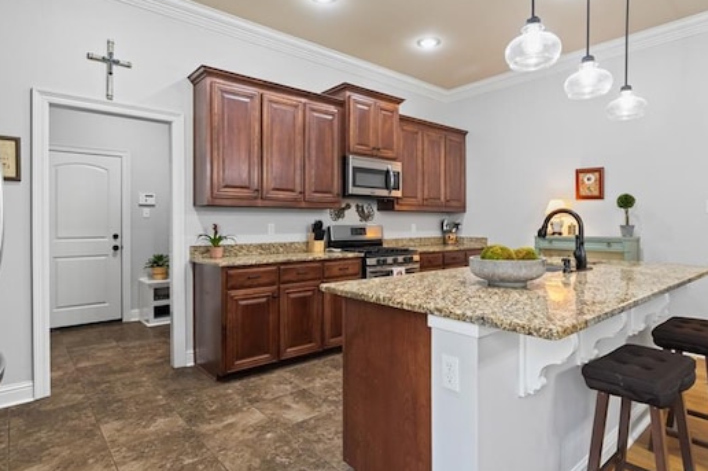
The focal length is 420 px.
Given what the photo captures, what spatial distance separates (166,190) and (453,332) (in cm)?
514

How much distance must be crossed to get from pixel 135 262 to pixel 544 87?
17.4 feet

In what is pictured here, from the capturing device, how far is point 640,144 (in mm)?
3877

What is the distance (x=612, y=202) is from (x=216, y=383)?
3962mm

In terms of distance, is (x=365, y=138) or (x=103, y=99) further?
(x=365, y=138)

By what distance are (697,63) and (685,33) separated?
0.30m

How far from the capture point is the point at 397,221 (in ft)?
16.8

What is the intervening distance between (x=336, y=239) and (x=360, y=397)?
259 centimetres

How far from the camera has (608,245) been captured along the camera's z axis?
391 cm

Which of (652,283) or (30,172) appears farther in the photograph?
(30,172)

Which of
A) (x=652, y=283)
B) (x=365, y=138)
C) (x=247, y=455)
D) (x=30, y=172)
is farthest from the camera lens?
(x=365, y=138)

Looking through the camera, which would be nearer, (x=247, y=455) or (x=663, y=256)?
(x=247, y=455)

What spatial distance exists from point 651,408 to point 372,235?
11.2ft

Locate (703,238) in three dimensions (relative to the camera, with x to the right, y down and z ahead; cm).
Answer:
(303, 2, 353)

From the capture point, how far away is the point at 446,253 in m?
4.82

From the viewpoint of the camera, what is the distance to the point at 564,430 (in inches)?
68.9

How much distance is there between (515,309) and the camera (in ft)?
4.13

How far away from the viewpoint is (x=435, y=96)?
5.54 metres

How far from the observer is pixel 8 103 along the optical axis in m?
2.78

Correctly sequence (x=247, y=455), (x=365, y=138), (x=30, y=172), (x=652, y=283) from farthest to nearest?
(x=365, y=138) > (x=30, y=172) > (x=247, y=455) > (x=652, y=283)

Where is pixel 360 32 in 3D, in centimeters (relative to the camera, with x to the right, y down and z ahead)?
(6, -188, 387)

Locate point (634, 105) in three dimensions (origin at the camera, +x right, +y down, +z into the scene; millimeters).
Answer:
(1744, -809, 2533)

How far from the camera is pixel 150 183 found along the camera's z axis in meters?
5.46
